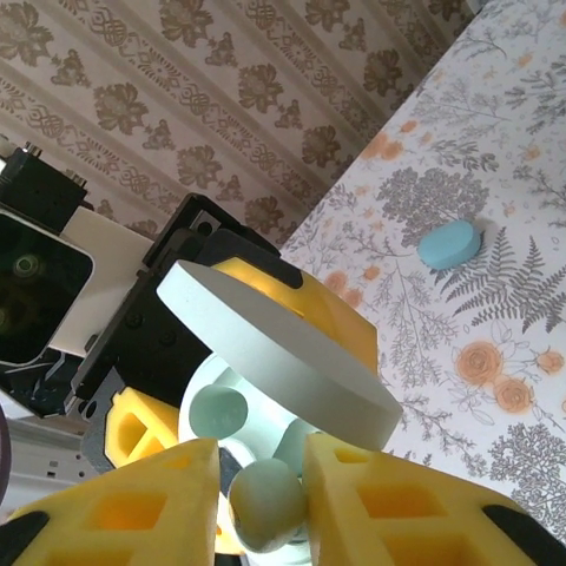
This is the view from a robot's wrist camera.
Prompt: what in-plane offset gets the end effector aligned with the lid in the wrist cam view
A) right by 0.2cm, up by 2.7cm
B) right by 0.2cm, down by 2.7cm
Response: A) right by 0.2cm, up by 2.7cm

